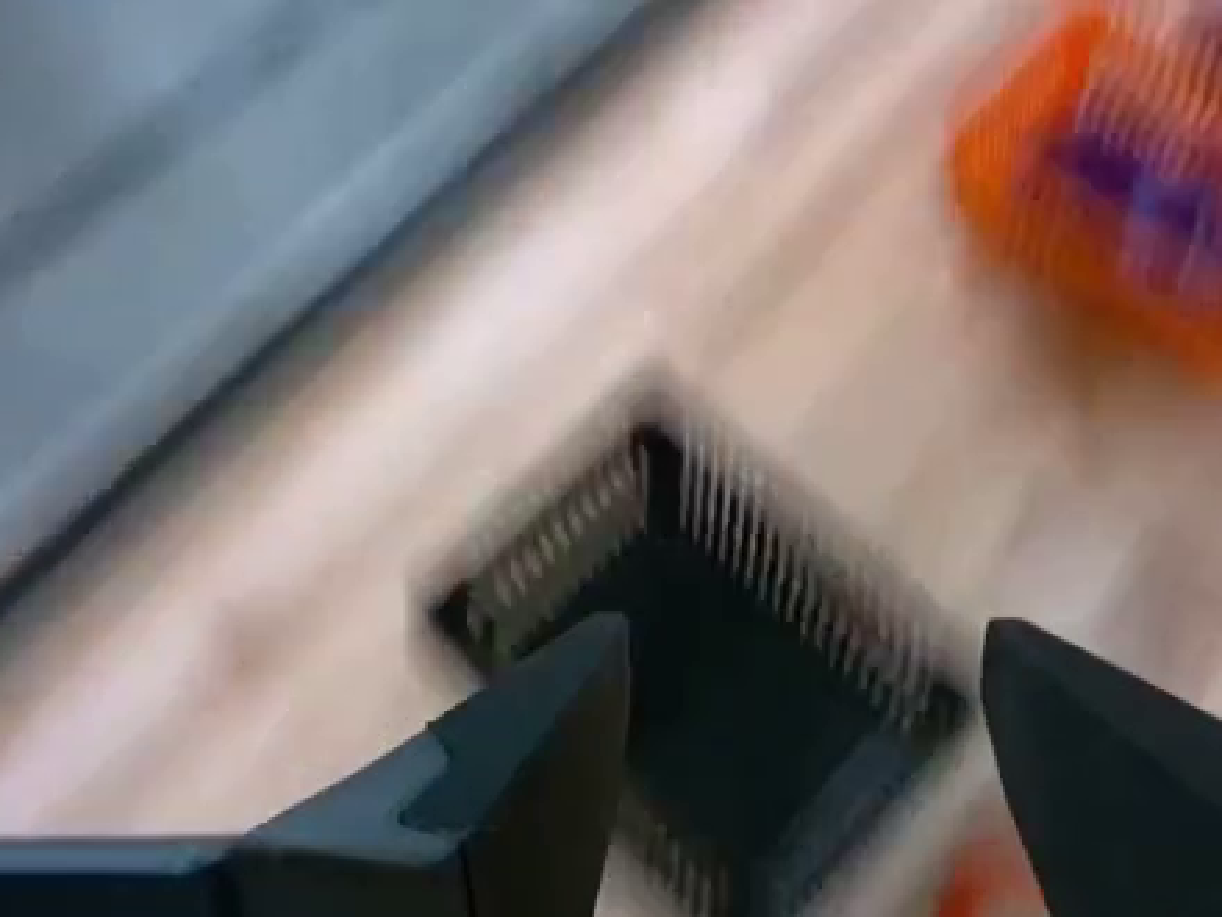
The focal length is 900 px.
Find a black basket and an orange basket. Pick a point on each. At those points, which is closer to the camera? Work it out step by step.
Black basket: pixel (798, 704), depth ≈ 32.4 cm
Orange basket: pixel (1187, 182), depth ≈ 35.9 cm
Compare the depths: 32.4 < 35.9
Closer: black basket
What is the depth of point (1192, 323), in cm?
31.9
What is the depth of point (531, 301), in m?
0.40
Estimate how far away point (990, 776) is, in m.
0.31
